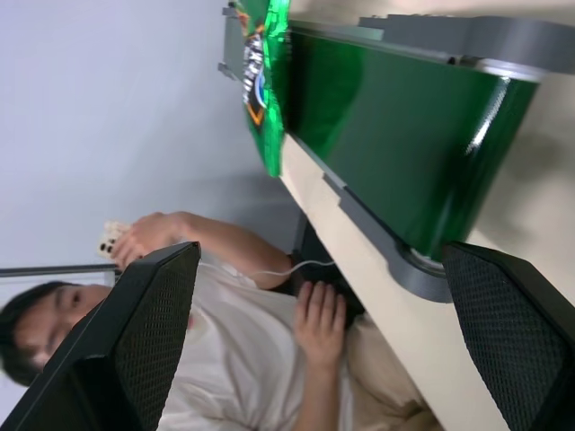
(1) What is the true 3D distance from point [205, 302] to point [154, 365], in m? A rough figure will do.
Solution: 0.74
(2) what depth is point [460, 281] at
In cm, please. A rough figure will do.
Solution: 9
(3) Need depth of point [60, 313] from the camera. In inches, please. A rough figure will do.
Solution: 26
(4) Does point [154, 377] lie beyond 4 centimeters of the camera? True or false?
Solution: True.
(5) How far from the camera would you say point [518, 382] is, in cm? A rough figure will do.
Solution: 7
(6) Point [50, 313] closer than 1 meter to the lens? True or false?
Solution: True.
